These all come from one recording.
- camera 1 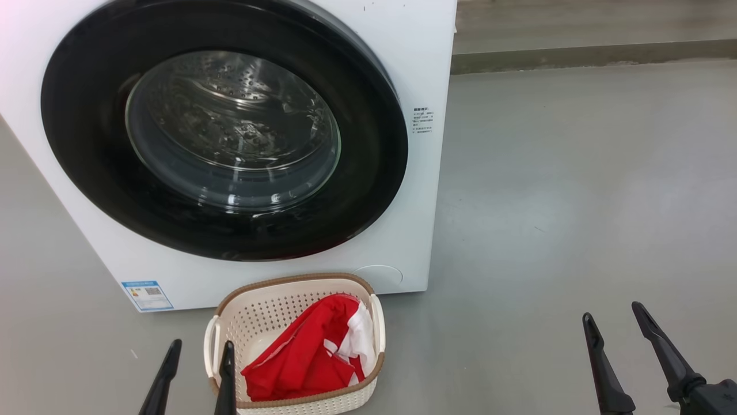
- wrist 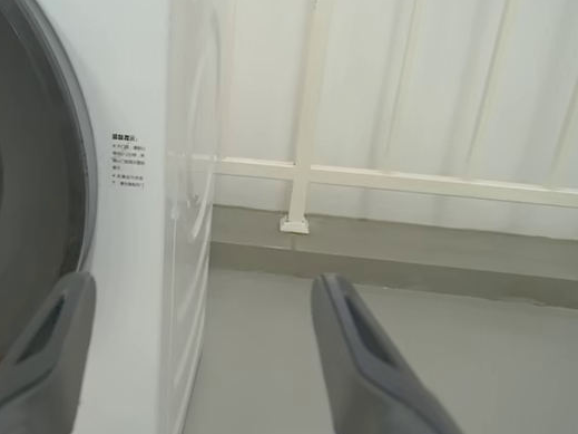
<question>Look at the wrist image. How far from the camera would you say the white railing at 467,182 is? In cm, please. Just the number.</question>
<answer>138</answer>
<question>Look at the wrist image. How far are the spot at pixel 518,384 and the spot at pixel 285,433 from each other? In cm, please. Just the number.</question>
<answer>47</answer>
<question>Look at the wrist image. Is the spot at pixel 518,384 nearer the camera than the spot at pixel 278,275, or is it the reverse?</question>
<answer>spot at pixel 518,384</answer>
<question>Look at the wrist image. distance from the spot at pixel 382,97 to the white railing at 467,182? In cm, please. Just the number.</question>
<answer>28</answer>
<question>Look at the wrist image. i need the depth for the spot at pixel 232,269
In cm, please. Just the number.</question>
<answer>132</answer>
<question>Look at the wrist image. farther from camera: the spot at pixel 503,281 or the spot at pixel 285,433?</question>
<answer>spot at pixel 503,281</answer>
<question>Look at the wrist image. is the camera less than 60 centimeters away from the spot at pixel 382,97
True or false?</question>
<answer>False.</answer>
